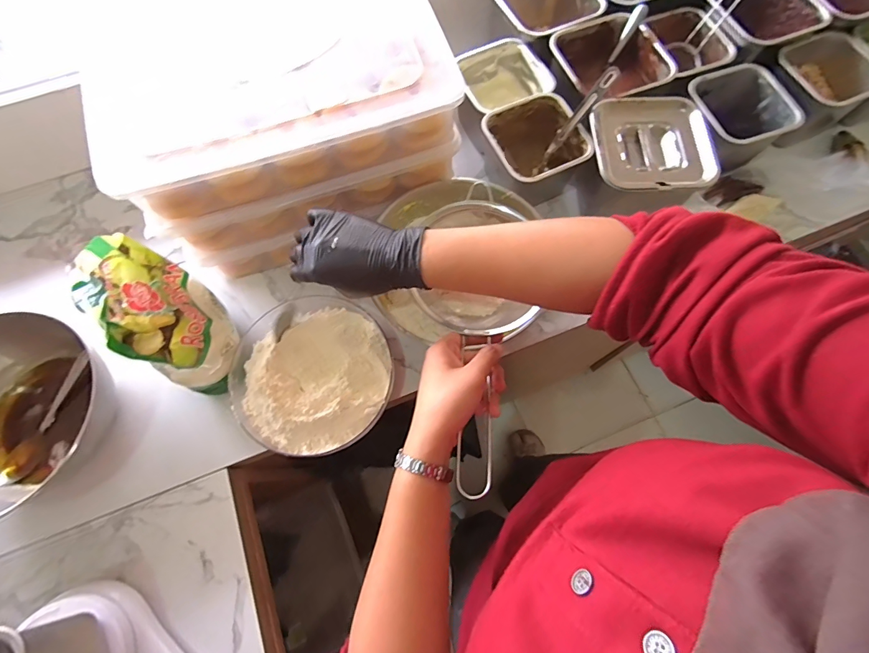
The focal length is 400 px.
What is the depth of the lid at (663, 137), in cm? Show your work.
Edges: (594, 145), (714, 145)
True size ≈ 14.8 cm
Size in the image = 714 - 594 = 120 px
Distance = focal length · true size / size in the image = 400 · 14.8 / 120 = 49.3 cm
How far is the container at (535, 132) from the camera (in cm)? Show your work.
Edges: (503, 166), (583, 127)
True size ≈ 12.4 cm
Size in the image = √((583 - 503)² + (166 - 127)²) = 89 px
Distance = focal length · true size / size in the image = 400 · 12.4 / 89 = 55.7 cm
